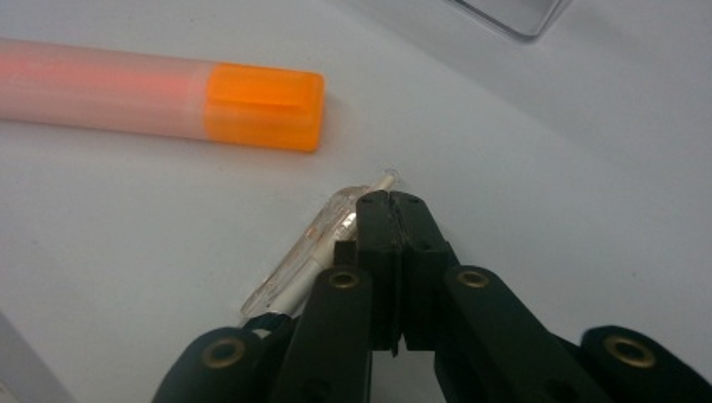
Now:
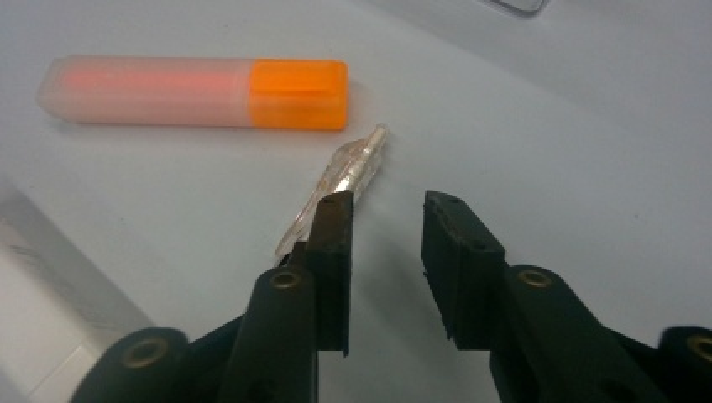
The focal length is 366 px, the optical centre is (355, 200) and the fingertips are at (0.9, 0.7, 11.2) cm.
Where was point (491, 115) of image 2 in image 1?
[482, 147]
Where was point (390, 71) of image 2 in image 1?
[373, 88]
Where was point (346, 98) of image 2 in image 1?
[321, 116]
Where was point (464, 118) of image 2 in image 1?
[452, 148]
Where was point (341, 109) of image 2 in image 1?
[314, 129]
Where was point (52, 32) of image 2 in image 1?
out of view
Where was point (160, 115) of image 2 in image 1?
[97, 118]
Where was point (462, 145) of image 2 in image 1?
[449, 179]
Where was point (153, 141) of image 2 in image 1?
[89, 148]
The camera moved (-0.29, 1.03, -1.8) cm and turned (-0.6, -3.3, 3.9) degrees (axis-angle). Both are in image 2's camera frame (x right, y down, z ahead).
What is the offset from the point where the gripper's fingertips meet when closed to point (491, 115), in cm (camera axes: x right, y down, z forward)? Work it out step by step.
Same point in image 1: (482, 147)
Lens distortion: small
With the camera's turn undone = (482, 147) rotated by (0.6, 3.3, -3.9) degrees = (502, 132)
Parallax in y = 132 - 115 = 17 px
Pixels from centre = 132 - 200 = -68 px
Depth = (focal length * move down - pixels from centre * move ahead) / parallax = (366 * 1.03 - (-68) * (-1.8)) / 17 = (376.98 - 122.4) / 17 = 254.58 / 17 = 15.0 cm
Right of the camera = (x - centre x) * depth / focal length = (491 - 355) * 15.0 / 366 = 5.6 cm
Down from the camera = (y - centre y) * depth / focal length = (115 - 200) * 15.0 / 366 = -3.5 cm
From the fingertips = (right, down, depth) - fingertips = (5.6, -3.5, 15.0) - (0.9, 0.7, 11.2) = (4.7, -4.2, 3.8) cm
Between the fingers? no
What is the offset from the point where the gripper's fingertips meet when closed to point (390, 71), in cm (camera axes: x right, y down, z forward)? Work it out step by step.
Same point in image 1: (373, 88)
Lens distortion: small
With the camera's turn undone = (373, 88) rotated by (0.6, 3.3, -3.9) degrees = (386, 82)
Parallax in y = 82 - 71 = 11 px
Pixels from centre = 82 - 200 = -118 px
Depth = (focal length * move down - pixels from centre * move ahead) / parallax = (366 * 1.03 - (-118) * (-1.8)) / 11 = (376.98 - 212.4) / 11 = 164.58 / 11 = 15.0 cm
Right of the camera = (x - centre x) * depth / focal length = (390 - 355) * 15.0 / 366 = 1.4 cm
Down from the camera = (y - centre y) * depth / focal length = (71 - 200) * 15.0 / 366 = -5.3 cm
From the fingertips = (right, down, depth) - fingertips = (1.4, -5.3, 15.0) - (0.9, 0.7, 11.2) = (0.5, -6.0, 3.8) cm
Between the fingers? no
